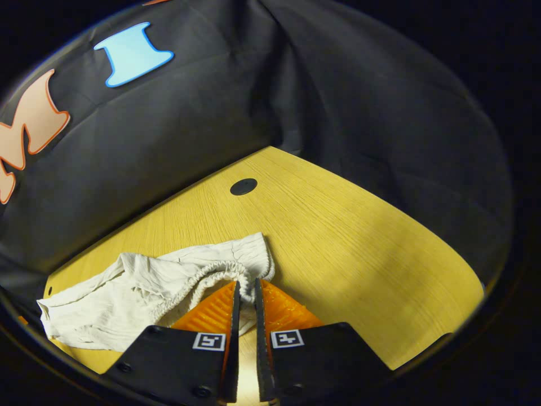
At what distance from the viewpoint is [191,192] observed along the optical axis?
1.296 ft

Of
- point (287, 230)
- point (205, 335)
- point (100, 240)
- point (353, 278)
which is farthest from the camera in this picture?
point (100, 240)

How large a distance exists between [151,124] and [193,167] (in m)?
0.16

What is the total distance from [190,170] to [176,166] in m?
0.04

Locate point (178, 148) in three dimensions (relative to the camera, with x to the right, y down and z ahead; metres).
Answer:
(-0.194, -0.137, 0.339)

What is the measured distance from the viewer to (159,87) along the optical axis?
23.2 cm

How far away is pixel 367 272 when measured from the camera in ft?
0.55

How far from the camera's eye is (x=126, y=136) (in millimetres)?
246

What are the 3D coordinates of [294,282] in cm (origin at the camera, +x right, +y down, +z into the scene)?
(2.9, 9.9, 18.1)

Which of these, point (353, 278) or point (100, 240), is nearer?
point (353, 278)

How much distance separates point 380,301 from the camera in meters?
0.14

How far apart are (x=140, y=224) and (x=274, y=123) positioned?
45.7 centimetres

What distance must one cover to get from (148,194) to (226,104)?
0.990 ft

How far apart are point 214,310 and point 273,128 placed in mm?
489

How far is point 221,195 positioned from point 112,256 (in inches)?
11.96

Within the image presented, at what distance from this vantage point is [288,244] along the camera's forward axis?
0.743 ft

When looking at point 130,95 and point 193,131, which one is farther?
point 193,131

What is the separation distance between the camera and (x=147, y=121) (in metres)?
0.26

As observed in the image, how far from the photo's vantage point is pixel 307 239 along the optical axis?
0.22 meters

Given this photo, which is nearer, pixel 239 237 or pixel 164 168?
pixel 239 237

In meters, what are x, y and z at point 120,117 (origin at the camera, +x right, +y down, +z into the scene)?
(-0.273, -0.192, 0.215)

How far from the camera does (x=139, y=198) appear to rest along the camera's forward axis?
34.2 cm

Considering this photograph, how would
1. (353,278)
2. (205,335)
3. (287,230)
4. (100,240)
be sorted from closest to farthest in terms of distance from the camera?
(205,335) → (353,278) → (287,230) → (100,240)
